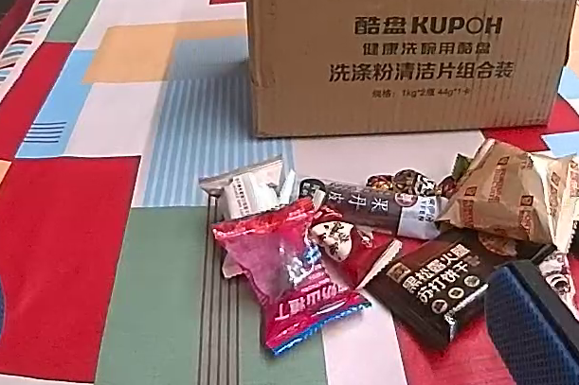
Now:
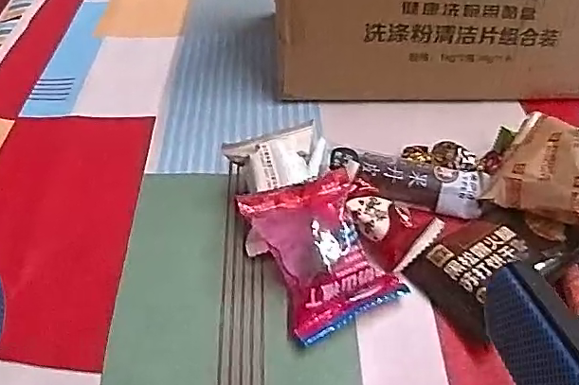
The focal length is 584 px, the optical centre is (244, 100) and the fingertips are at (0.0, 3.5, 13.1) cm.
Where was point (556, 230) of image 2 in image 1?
[508, 246]
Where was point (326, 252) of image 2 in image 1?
[292, 272]
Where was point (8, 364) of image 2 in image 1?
[6, 376]
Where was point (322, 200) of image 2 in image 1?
[289, 225]
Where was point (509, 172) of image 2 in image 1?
[462, 195]
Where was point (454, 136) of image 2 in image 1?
[415, 164]
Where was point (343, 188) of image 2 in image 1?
[308, 215]
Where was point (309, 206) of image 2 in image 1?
[277, 231]
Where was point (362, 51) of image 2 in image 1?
[329, 90]
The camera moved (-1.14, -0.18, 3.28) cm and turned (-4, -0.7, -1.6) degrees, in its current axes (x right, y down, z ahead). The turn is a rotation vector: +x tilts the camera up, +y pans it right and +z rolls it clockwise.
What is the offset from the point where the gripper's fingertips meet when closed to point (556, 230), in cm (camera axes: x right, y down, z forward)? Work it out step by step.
In image 1: (508, 246)
Lens distortion: too large to triangulate
Depth: about 25.5 cm
Right of the camera: about 15.5 cm
Down from the camera: about 6.5 cm
Offset = (right, down, depth) - fingertips = (15.5, 6.5, 25.5) - (0.0, 3.5, 13.1) = (15.5, 3.0, 12.4) cm
If I closed now, would that point be between the fingertips? no
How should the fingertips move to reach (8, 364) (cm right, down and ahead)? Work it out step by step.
In image 1: (6, 376)
Lens distortion: too large to triangulate
Depth: about 22.7 cm
Right of the camera: about -10.6 cm
Down from the camera: about 11.9 cm
Offset = (right, down, depth) - fingertips = (-10.6, 11.9, 22.7) - (0.0, 3.5, 13.1) = (-10.6, 8.4, 9.6) cm
If I closed now, would that point be between the fingertips? no
